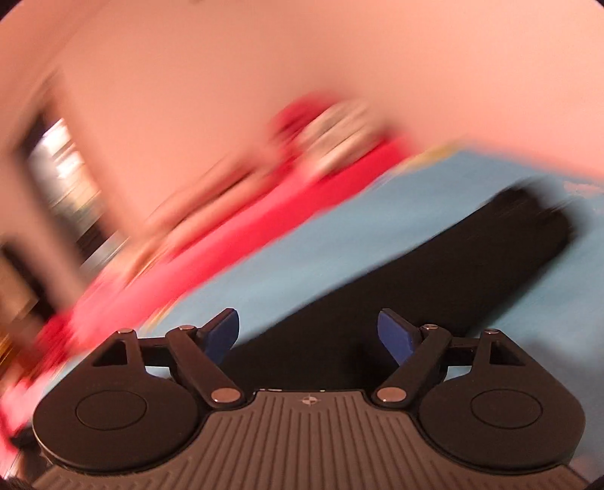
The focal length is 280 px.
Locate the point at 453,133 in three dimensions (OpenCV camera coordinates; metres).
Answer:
(0.329, -0.254, 0.544)

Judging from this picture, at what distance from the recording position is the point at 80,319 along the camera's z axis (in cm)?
102.7

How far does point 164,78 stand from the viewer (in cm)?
122.4

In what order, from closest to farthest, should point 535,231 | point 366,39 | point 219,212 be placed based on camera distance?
point 535,231, point 366,39, point 219,212

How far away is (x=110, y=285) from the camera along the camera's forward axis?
46.98 inches

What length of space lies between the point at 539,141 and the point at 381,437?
0.460 m

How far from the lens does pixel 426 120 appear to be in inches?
24.95

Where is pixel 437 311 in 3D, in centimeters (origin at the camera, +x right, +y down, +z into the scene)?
(8.7, 4.5, 17.3)

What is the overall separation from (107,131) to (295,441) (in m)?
1.912

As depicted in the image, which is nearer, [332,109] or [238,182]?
[332,109]

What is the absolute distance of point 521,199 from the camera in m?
0.192

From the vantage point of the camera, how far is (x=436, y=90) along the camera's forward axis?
510mm

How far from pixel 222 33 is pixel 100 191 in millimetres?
1233

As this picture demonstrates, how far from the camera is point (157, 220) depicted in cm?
100.0

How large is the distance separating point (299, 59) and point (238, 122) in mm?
475

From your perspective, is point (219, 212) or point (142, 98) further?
point (142, 98)

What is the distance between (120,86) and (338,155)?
1439mm

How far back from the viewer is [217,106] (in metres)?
1.330

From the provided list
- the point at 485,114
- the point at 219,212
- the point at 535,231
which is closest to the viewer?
the point at 535,231

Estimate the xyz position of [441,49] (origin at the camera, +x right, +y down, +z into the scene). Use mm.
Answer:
(255, -375, 399)

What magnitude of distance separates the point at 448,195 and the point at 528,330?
19.6 cm

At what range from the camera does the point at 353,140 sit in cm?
80.1

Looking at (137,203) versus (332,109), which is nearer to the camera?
(332,109)
